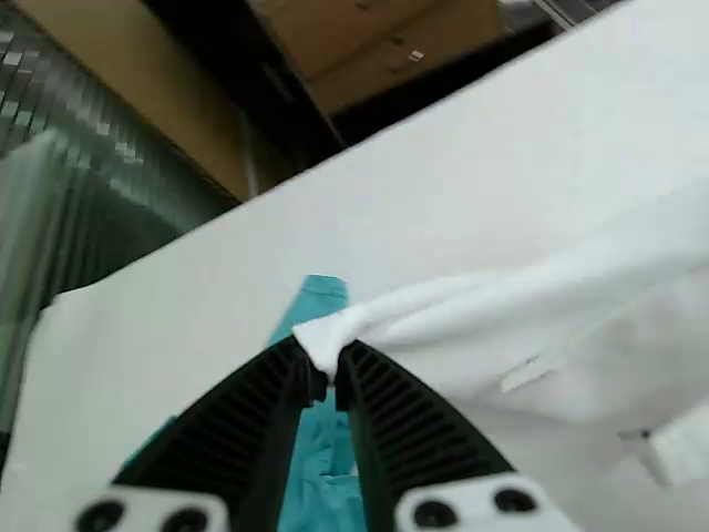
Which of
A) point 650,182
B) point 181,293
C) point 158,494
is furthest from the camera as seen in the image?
point 181,293

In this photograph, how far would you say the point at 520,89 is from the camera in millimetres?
477

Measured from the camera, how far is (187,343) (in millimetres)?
483

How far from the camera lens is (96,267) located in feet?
2.708

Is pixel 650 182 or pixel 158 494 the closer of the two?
pixel 158 494

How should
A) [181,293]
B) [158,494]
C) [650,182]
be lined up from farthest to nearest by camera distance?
[181,293] → [650,182] → [158,494]

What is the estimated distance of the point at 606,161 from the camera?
1.318 ft

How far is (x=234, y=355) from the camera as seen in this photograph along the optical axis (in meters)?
0.452

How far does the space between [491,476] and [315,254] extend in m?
0.399

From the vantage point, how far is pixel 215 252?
1.737 feet

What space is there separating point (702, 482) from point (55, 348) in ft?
1.918

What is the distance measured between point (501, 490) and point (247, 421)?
0.150 ft

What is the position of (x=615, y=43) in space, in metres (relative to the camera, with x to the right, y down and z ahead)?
(0.249, -0.197, 0.461)

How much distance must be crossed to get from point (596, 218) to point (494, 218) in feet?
0.245

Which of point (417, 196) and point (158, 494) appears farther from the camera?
point (417, 196)

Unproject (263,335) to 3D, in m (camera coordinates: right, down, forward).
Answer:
(-0.071, 0.068, 0.451)

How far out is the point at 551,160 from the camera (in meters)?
0.423

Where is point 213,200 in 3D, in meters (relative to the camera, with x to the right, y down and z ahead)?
(-0.310, -0.143, 1.207)

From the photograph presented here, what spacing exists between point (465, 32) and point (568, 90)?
3.464 feet

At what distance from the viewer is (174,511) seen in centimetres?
7.0

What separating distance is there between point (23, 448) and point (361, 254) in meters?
0.389

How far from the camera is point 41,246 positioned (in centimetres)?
72.9
